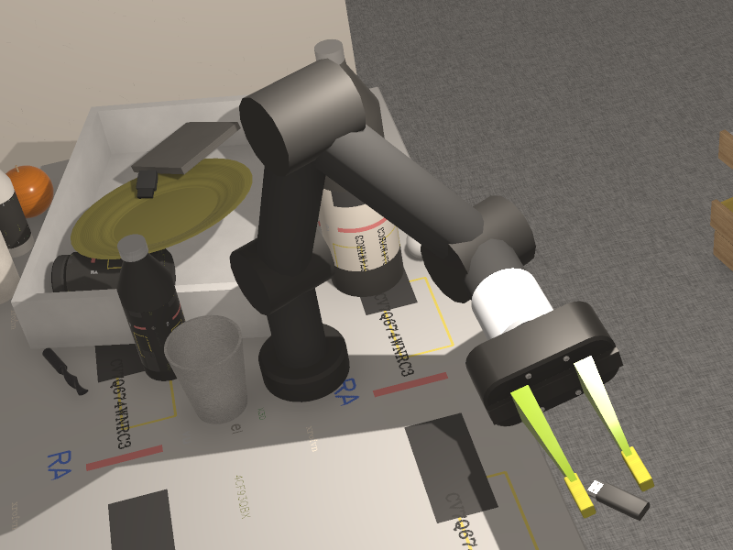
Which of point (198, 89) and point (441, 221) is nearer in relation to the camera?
point (441, 221)

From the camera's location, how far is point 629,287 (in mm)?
2620

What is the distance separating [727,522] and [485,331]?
1.22 metres

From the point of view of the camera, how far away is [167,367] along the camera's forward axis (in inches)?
54.84

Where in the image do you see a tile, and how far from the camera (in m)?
(186, 147), 1.626 m

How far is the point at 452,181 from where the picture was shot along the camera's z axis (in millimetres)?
2977

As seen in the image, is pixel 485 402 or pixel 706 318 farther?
pixel 706 318

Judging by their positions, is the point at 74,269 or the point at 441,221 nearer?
the point at 441,221

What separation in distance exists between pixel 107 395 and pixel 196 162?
1.121ft

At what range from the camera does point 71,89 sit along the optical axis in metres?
2.03

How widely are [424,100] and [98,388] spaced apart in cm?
198.7

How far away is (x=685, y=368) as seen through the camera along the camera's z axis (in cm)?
242.7

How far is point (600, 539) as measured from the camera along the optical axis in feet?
7.06

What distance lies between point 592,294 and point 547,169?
17.95 inches

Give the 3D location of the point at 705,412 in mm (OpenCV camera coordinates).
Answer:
(631, 255, 2336)

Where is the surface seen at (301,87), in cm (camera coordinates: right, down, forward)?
(-5.4, -15.6, 104.2)

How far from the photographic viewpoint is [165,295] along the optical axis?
1.34 meters

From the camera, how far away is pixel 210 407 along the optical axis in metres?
1.32
